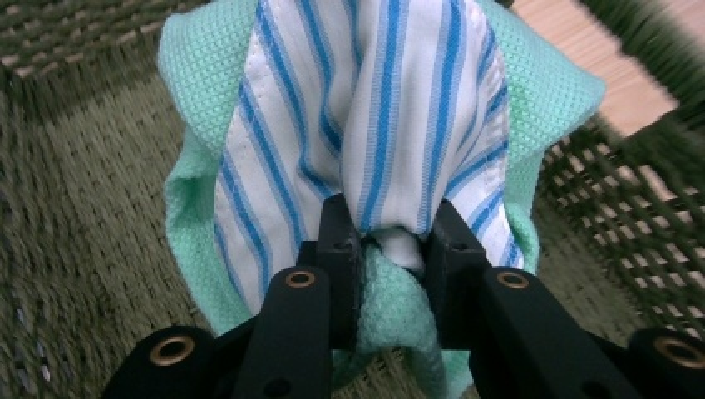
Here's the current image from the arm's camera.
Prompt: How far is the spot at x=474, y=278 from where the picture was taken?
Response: I'd estimate 7.6 cm.

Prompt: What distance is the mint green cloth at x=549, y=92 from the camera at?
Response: Somewhere near 10.1 cm.

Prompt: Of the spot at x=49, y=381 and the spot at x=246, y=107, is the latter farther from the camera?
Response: no

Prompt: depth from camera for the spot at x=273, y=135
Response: Depth: 10.1 cm.

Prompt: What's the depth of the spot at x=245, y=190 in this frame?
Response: I'd estimate 10.4 cm.

